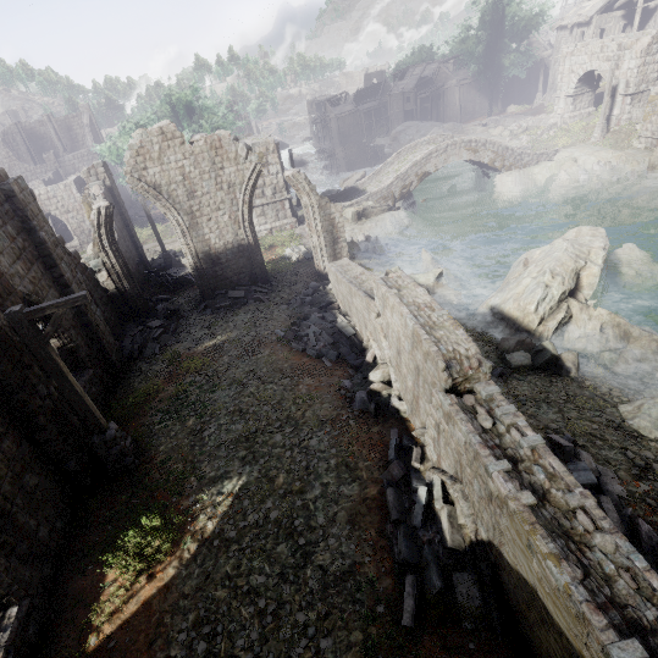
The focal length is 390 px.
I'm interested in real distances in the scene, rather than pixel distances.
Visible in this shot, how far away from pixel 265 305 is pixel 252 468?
31.3 ft

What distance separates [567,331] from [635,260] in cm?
731

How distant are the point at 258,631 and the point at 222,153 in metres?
16.2

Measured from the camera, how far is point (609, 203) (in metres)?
26.7

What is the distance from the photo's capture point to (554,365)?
12365 millimetres

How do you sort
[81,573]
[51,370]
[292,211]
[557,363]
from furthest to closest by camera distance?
1. [292,211]
2. [557,363]
3. [51,370]
4. [81,573]

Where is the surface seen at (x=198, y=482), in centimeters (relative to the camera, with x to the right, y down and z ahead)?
(-312, 367, 903)

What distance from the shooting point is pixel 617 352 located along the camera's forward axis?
1299cm

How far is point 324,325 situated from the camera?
46.2 ft

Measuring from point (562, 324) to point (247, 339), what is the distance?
37.8ft

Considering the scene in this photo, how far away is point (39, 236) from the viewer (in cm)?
1168

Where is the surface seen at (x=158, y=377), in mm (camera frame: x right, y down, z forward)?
(-6177, 1774, 13779)

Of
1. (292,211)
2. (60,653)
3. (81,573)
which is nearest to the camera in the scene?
(60,653)

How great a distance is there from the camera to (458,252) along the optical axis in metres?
26.1

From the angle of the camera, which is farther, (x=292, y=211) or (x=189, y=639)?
(x=292, y=211)

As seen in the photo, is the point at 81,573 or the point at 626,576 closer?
the point at 626,576

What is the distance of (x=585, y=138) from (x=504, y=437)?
39.7 meters

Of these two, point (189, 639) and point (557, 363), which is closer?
point (189, 639)

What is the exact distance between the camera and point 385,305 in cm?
982

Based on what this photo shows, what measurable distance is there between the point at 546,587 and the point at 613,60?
43189mm

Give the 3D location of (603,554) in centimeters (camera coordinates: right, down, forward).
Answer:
(289, 239, 412)

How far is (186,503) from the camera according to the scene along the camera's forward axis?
8.57m

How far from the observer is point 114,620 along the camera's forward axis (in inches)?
259
